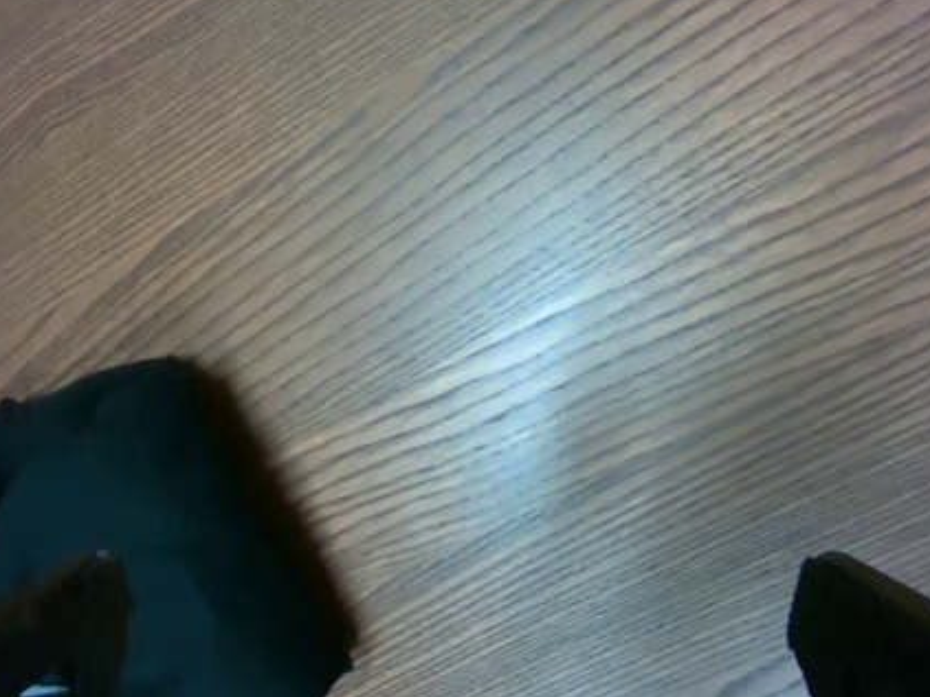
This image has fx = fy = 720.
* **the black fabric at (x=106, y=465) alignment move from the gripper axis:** 6.5 inches left; 4.9 inches down
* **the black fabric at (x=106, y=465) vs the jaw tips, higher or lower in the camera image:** higher
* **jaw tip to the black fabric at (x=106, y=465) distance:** 11.3 inches
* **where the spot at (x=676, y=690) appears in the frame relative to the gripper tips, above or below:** below
